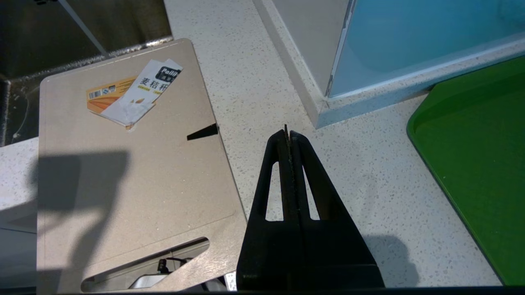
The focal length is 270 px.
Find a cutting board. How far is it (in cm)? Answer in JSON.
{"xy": [122, 171], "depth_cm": 36.9}
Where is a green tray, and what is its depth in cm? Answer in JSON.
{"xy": [480, 164], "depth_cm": 34.3}
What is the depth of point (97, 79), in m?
0.44
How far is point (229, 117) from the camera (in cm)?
39.7
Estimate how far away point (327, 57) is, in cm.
29.7
